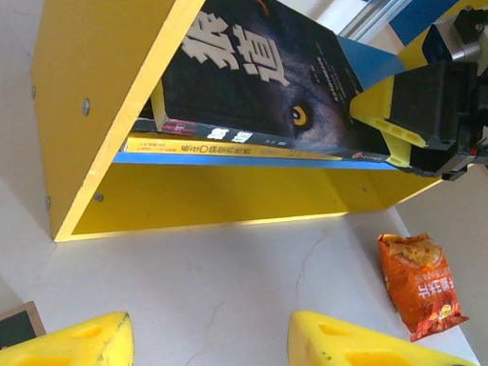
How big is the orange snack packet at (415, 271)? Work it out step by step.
Actual size ~ 13.0 cm
Endpoints: (403, 237), (437, 331)
Size in pixels = sqrt((437 - 403)**2 + (331 - 237)**2) = 100 px
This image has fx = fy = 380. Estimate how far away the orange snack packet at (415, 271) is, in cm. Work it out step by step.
Distance from the camera = focal length * actual size / size in pixels = 380 * 13.0 / 100 = 49.4 cm
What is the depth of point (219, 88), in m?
0.23
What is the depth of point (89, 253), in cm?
33.5
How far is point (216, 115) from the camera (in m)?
0.22
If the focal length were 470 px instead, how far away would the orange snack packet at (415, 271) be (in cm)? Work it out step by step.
Distance from the camera = focal length * actual size / size in pixels = 470 * 13.0 / 100 = 61.1 cm
